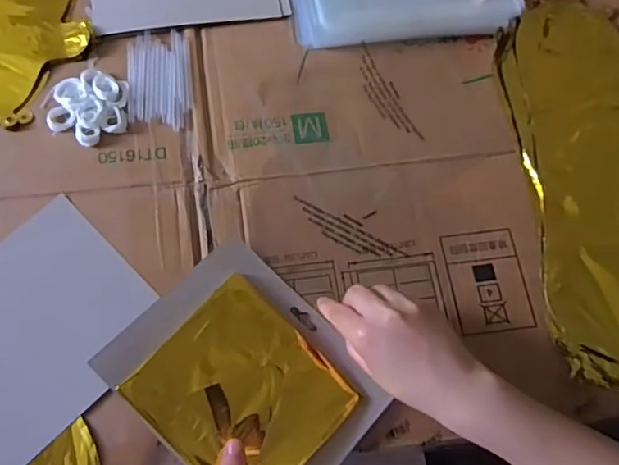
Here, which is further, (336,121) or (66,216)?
(336,121)

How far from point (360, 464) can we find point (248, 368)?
0.756ft

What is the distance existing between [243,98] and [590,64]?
1.162ft

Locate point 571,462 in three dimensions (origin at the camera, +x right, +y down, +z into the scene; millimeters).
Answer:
(181, 161, 415)

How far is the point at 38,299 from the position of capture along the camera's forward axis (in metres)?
0.47

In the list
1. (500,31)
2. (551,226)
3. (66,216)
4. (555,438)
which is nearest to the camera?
(555,438)

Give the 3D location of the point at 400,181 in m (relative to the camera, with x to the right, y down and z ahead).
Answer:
(0.083, -0.047, 0.541)

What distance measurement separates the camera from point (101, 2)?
1.921ft

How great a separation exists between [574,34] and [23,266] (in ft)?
1.94

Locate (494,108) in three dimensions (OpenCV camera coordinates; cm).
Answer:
(18.0, -12.1, 58.1)

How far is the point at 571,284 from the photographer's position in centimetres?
53.2

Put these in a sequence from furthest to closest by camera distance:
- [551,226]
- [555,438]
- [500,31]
[500,31], [551,226], [555,438]

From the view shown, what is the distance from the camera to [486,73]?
0.60 meters

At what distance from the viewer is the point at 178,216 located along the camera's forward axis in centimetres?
51.0

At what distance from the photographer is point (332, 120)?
1.833ft

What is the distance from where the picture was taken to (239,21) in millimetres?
593

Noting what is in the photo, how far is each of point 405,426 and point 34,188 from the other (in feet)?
1.28

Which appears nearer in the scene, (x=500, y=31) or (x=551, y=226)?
(x=551, y=226)

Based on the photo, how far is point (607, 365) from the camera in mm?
508

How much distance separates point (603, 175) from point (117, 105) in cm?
46.3

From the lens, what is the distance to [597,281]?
0.54 meters

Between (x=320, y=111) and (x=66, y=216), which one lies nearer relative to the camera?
(x=66, y=216)

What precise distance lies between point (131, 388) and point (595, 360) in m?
0.39
